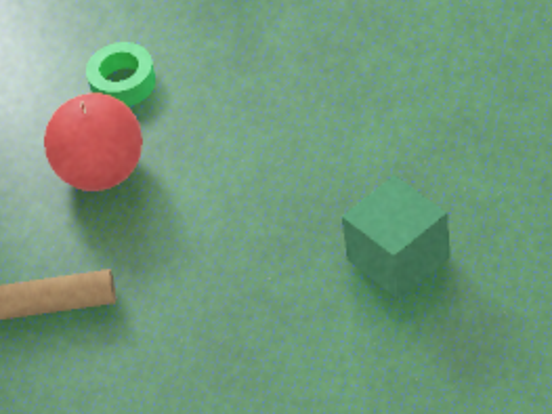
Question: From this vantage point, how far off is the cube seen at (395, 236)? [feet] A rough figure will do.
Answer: 4 ft

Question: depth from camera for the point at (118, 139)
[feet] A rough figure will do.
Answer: 4 ft

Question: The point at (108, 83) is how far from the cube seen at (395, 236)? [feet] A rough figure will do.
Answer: 1 ft

